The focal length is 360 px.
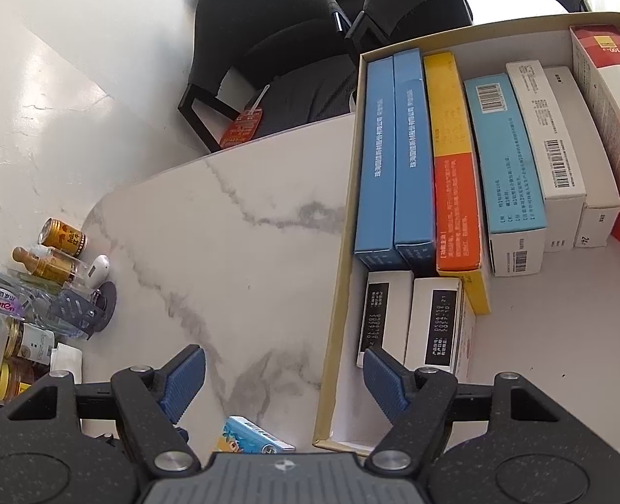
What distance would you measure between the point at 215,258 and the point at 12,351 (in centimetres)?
44.0

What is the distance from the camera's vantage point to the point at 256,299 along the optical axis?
1.251 ft

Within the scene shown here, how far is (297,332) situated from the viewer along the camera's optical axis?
34.1cm

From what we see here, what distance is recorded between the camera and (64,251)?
2.010ft

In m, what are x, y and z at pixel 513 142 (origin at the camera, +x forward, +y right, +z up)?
(0.219, 0.140, 0.075)

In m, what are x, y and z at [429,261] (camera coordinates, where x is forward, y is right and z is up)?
(0.208, 0.069, -0.005)

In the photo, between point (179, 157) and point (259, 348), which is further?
point (179, 157)

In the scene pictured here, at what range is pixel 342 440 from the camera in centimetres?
18.2

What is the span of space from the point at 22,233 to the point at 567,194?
0.83m

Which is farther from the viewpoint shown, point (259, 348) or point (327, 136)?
point (327, 136)

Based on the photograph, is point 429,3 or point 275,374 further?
point 429,3

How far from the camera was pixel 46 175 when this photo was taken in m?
0.63

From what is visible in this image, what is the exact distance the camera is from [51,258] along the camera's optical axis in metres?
0.53

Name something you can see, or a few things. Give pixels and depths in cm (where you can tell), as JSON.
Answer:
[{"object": "yellow-and-orange carton", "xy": [453, 161], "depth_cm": 21.6}, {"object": "red-and-white carton marked hynaut", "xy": [616, 111]}, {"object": "open tan cardboard box", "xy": [332, 334], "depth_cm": 19.3}, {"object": "light blue carton", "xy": [505, 161], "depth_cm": 21.8}]

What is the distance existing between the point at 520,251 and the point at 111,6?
1.09 metres

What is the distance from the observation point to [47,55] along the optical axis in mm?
604

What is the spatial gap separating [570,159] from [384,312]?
15.7cm

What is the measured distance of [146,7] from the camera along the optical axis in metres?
0.84
